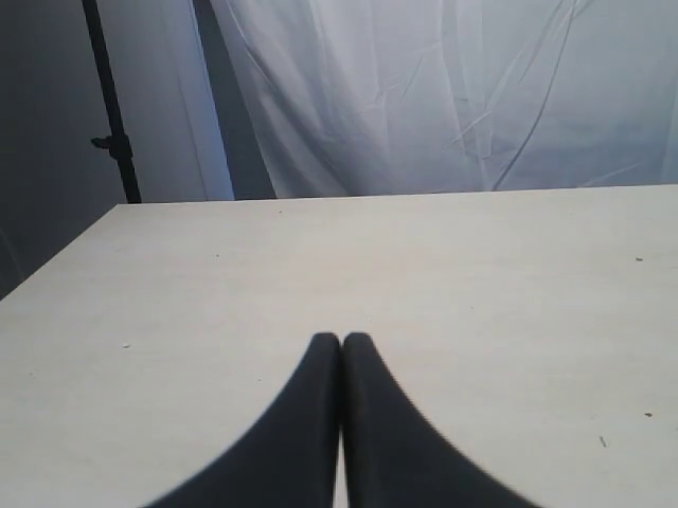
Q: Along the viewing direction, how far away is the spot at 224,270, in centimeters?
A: 55.5 cm
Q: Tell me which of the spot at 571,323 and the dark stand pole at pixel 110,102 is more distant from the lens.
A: the dark stand pole at pixel 110,102
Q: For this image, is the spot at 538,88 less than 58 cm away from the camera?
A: no
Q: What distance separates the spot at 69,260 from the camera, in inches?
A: 23.8 in
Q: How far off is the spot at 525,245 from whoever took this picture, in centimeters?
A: 55.6 cm
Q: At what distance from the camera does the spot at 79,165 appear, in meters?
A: 0.980 m
